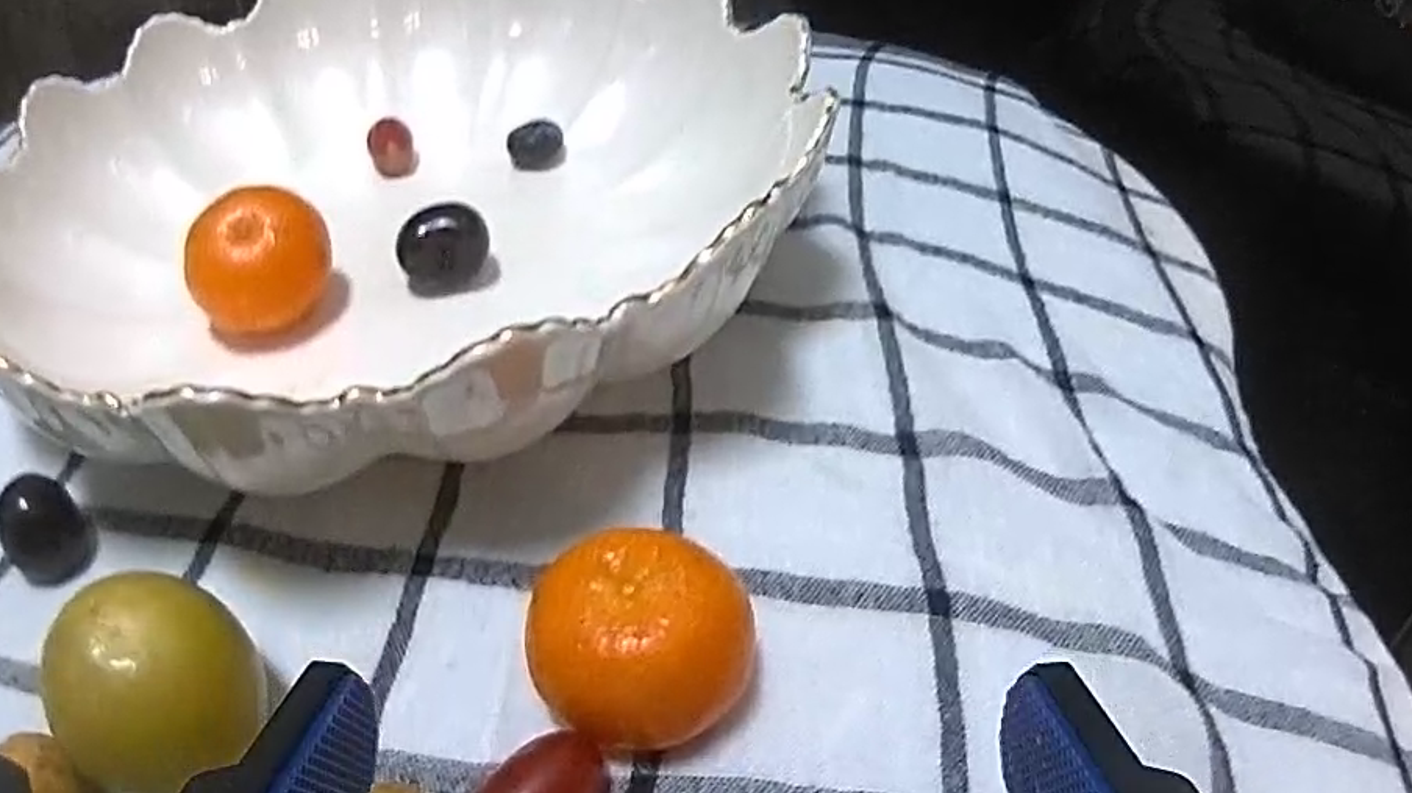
the white scalloped bowl seen at (695, 128) is the destination; in depth from the camera, the mandarin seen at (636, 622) goes farther
Toward the white scalloped bowl seen at (695, 128), the mandarin must move in the image in this vertical direction: up.
